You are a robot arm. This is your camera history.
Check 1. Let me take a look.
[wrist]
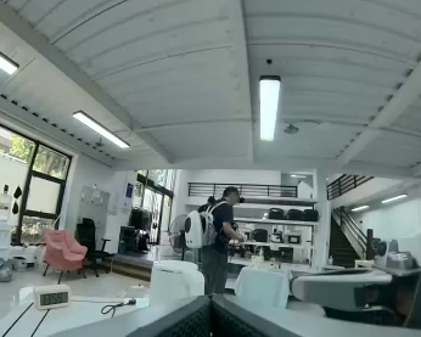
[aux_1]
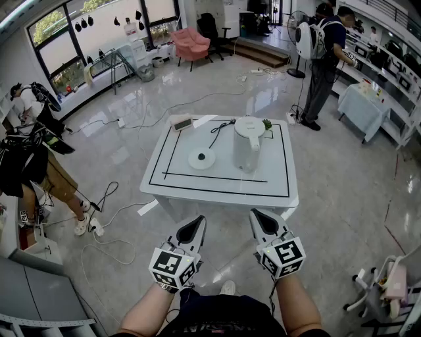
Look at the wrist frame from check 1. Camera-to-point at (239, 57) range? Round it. About 6 feet.
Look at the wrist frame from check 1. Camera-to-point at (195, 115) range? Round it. Around 10 feet.
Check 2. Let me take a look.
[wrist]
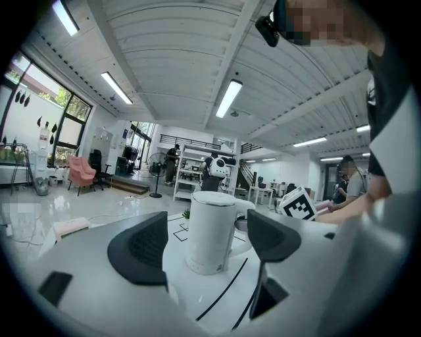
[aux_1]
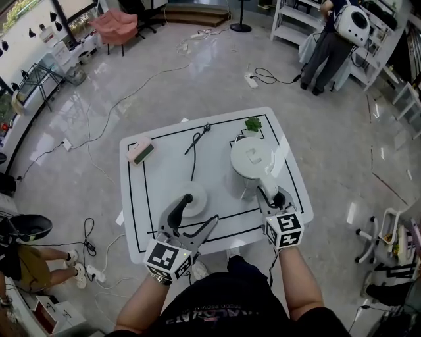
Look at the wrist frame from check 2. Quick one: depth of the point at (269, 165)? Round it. About 16 feet from the camera.
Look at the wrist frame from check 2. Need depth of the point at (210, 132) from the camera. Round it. That's 12 feet.
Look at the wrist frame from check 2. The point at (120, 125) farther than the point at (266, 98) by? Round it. 4 feet more distance.
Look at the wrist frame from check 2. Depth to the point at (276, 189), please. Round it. I'd estimate 14 feet.
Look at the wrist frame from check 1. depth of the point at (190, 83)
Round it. The camera is 7 feet from the point at (190, 83).
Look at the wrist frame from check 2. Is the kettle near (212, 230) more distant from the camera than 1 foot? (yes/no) No
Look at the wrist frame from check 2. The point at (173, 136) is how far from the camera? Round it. Depth: 16 feet.
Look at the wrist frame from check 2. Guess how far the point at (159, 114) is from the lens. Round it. It's 11 feet away.
